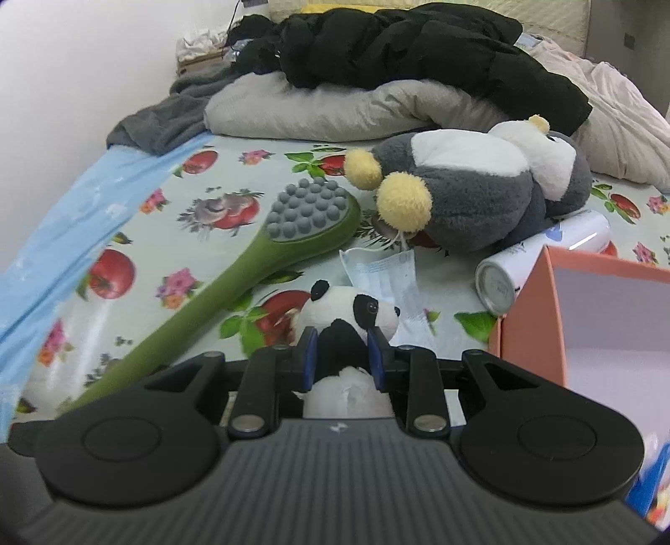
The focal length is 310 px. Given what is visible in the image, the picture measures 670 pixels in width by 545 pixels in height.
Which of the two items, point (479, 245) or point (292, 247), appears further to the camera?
point (292, 247)

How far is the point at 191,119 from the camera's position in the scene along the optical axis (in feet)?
1.97

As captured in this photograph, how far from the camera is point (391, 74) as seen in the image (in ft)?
1.56

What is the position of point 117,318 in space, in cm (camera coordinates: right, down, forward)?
(-26.7, 7.2, 29.6)

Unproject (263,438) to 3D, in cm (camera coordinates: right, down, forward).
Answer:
(-1.5, 3.5, 5.2)

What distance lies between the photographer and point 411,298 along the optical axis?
0.900 ft

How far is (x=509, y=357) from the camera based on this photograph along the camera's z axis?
0.652ft

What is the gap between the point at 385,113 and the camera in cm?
45.5

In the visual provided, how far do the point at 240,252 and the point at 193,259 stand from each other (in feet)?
0.21

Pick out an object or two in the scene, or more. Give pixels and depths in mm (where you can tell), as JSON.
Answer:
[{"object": "box", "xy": [586, 319], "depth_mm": 200}, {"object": "big grey plush", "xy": [482, 189], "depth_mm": 250}, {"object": "white can", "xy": [518, 263], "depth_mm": 246}, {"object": "green brush", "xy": [235, 273], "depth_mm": 305}, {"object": "panda", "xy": [356, 319]}]

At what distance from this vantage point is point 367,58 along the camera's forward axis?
1.576ft

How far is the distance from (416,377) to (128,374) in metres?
0.28

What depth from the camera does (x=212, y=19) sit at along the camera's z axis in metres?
1.34

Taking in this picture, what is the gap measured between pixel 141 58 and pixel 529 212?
175.2cm

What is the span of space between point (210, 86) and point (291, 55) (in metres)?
0.36

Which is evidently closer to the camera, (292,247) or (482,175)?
(482,175)

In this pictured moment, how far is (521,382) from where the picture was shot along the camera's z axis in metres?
0.07

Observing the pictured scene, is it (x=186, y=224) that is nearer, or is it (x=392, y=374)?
(x=392, y=374)
